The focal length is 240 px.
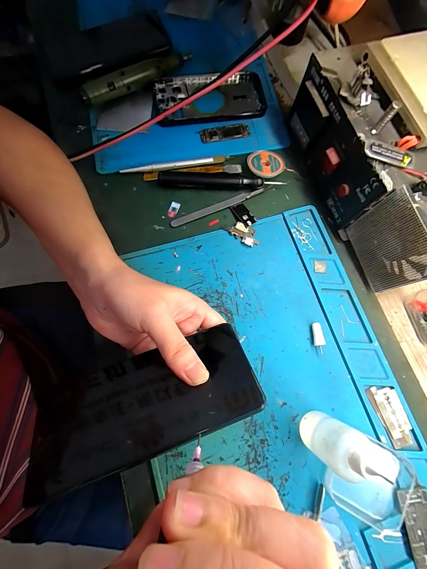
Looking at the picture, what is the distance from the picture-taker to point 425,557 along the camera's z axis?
203mm

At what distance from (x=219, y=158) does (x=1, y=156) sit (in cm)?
22.2

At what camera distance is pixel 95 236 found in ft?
0.696

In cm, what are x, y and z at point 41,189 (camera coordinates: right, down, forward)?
(-16.3, -8.9, 22.8)

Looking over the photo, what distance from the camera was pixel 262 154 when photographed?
29.9 cm

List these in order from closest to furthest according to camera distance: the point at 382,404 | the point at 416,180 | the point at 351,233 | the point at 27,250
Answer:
the point at 416,180, the point at 382,404, the point at 351,233, the point at 27,250

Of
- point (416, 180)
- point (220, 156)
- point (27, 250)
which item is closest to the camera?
point (416, 180)

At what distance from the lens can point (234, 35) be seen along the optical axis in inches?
13.42

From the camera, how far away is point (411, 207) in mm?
200

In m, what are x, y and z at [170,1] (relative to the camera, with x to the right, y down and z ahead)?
(-0.060, -0.395, 0.338)

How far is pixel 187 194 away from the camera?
11.46 inches

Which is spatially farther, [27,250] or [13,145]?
[27,250]

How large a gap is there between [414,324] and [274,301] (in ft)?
0.509

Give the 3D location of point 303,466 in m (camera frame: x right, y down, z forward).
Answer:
(0.083, 0.168, 0.223)

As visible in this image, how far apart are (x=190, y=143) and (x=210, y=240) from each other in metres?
0.133

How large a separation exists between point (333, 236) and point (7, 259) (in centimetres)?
141.6

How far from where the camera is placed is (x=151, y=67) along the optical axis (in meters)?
0.303

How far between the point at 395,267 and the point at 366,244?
3.6 cm

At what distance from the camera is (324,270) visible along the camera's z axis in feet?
0.888

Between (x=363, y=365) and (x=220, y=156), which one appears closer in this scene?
(x=363, y=365)

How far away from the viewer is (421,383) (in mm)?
247

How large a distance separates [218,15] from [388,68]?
0.905 ft

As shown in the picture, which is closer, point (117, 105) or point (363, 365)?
point (363, 365)
